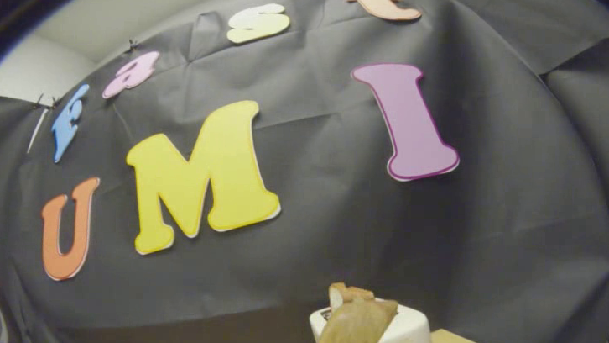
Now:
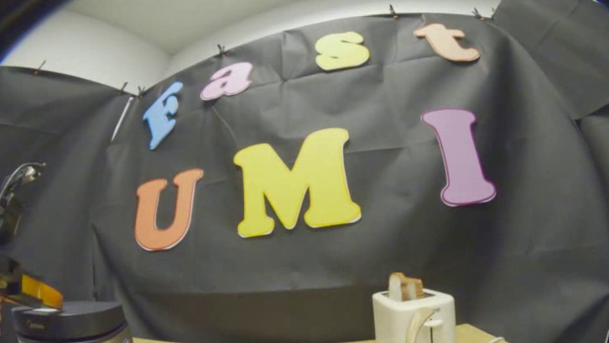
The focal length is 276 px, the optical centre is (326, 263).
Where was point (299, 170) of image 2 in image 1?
[198, 159]
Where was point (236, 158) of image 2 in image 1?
[129, 156]
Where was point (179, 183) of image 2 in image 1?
[78, 197]
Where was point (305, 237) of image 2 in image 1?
[214, 245]
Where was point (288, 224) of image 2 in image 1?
[190, 230]
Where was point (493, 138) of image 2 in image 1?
[446, 96]
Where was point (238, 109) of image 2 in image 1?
[137, 101]
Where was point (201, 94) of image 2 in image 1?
[104, 92]
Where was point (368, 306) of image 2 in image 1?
[308, 329]
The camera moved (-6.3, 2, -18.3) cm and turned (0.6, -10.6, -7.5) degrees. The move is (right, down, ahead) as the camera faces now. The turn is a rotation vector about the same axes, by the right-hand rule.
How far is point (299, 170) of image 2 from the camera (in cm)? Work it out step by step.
Match in image 1: (198, 159)
Lens distortion: too large to triangulate
Depth by eye ≈ 72.5 cm
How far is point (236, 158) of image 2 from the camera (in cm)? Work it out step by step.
Match in image 1: (129, 156)
Lens distortion: too large to triangulate
Depth by eye ≈ 77.5 cm
